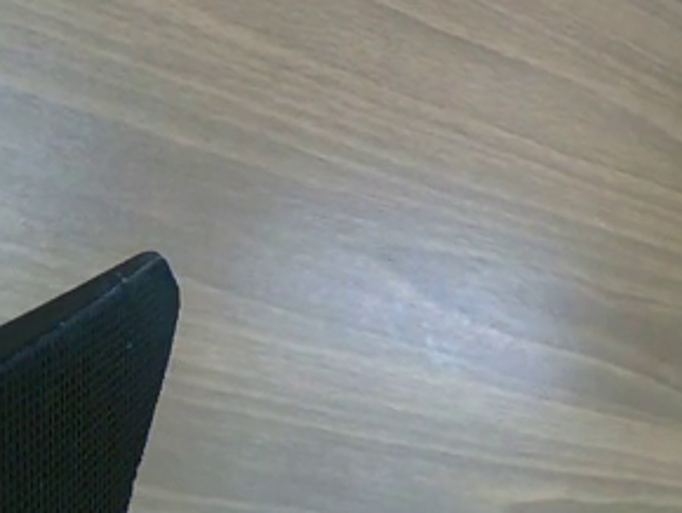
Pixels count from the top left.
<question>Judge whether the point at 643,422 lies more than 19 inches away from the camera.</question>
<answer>Nope</answer>
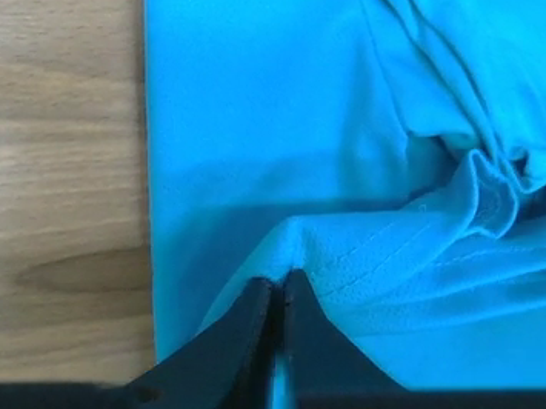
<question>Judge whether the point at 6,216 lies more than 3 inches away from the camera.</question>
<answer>Yep</answer>
